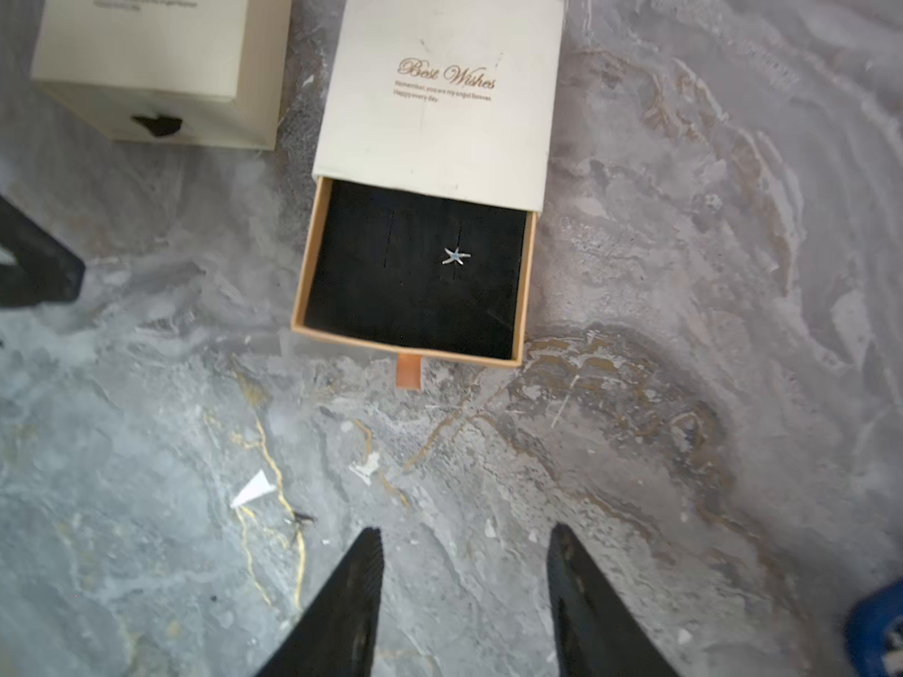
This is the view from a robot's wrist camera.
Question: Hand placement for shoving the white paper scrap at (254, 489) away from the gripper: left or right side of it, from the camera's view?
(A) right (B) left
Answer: (A)

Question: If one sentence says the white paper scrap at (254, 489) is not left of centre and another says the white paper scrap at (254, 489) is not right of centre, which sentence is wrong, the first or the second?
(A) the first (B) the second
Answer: (A)

